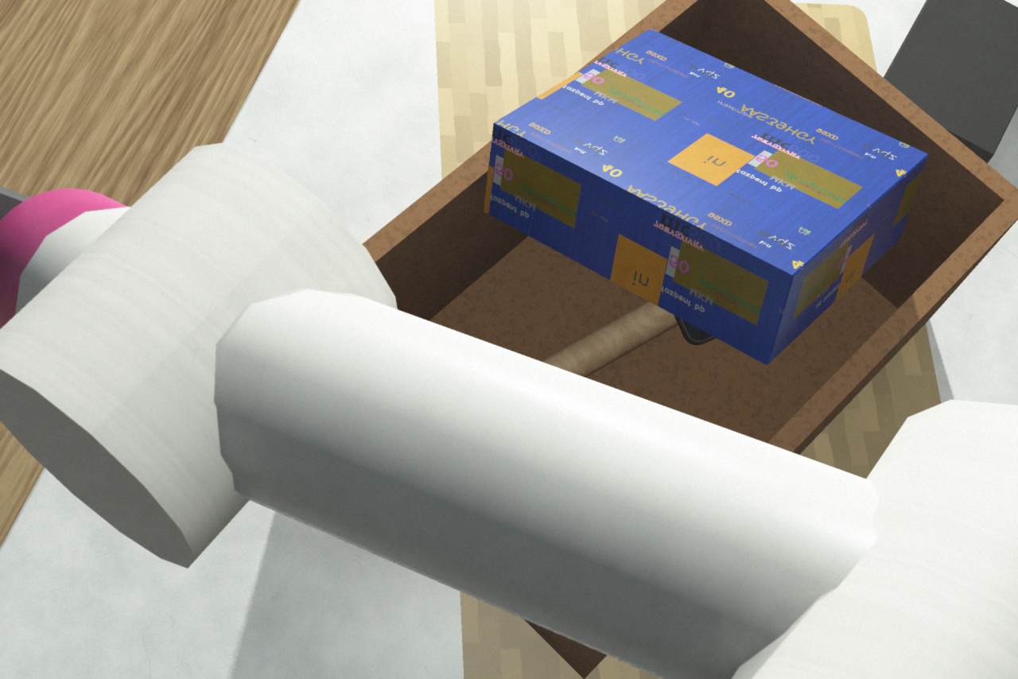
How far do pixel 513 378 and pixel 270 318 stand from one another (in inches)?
2.96

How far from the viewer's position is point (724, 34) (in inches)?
40.98

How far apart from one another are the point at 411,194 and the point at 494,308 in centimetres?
10.8

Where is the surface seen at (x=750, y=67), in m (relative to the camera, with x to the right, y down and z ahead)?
(0.168, -0.190, 1.043)

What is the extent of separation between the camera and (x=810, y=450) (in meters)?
1.042

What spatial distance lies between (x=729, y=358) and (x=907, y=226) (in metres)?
0.152

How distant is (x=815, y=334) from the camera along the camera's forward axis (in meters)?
1.079

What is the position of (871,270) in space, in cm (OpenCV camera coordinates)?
(26.4, -5.0, 109.1)

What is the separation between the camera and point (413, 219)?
2.894ft

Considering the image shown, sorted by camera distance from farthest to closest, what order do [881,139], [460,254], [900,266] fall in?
[900,266], [460,254], [881,139]

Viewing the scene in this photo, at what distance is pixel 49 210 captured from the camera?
53.7 cm

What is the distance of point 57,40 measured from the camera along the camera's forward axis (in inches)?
82.13

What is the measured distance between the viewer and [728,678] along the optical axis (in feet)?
1.253

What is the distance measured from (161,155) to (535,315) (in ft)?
3.663

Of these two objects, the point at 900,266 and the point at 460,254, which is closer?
the point at 460,254

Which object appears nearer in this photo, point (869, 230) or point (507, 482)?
point (507, 482)

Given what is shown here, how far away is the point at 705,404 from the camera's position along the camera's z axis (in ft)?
3.422
